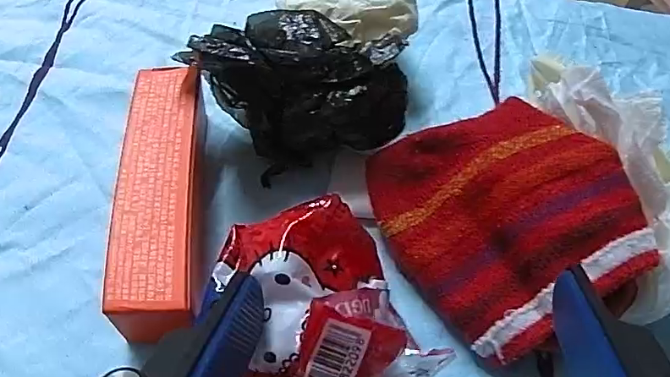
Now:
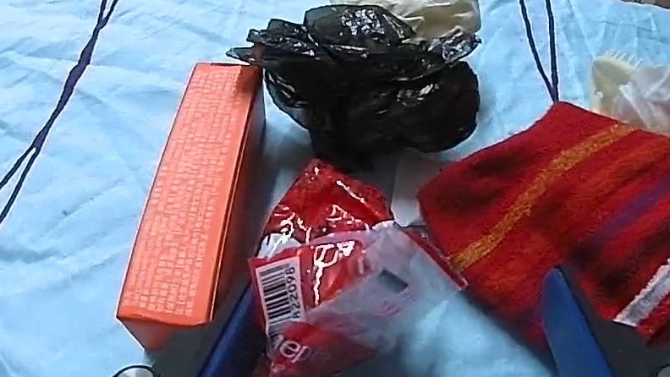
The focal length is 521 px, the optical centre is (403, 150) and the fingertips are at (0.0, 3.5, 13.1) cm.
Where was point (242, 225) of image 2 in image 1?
[201, 217]
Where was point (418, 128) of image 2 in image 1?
[347, 127]
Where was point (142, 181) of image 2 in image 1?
[98, 178]
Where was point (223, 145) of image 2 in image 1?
[175, 144]
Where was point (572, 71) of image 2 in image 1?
[515, 69]
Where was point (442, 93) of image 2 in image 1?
[369, 94]
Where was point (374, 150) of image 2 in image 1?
[309, 148]
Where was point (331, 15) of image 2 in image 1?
[270, 20]
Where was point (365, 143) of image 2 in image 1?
[298, 142]
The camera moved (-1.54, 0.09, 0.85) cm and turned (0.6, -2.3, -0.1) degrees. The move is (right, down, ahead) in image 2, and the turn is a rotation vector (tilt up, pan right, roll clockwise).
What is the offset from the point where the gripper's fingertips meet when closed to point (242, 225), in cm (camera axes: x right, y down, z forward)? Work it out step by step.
Same point in image 1: (201, 217)
Lens distortion: too large to triangulate
Depth by eye ≈ 14.5 cm
Right of the camera ≈ -4.7 cm
Down from the camera ≈ 2.2 cm
Offset = (right, down, depth) - fingertips = (-4.7, 2.2, 14.5) - (0.0, 3.5, 13.1) = (-4.7, -1.3, 1.4) cm
Between the fingers? no
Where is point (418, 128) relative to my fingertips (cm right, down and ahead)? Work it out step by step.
Same point in image 1: (347, 127)
Lens distortion: small
Corrected for the turn = (347, 127) rotated by (-0.6, 2.3, 0.1) degrees = (368, 132)
Disparity in x = 368 - 418 = -50 px
Pixels from centre = 368 - 403 = -35 px
Depth = (focal length × move right - pixels from centre × move ahead) / disparity = (521 × (-1.54) - (-35) × 0.85) / (-50) = (-802.34 - (-29.75)) / (-50) = -772.59 / (-50) = 15.5 cm
Right of the camera = (x - centre x) × depth / focal length = (418 - 403) × 15.5 / 521 = 0.4 cm
Down from the camera = (y - centre y) × depth / focal length = (128 - 150) × 15.5 / 521 = -0.7 cm
Offset = (right, down, depth) - fingertips = (0.4, -0.7, 15.5) - (0.0, 3.5, 13.1) = (0.4, -4.2, 2.4) cm
Between the fingers? no
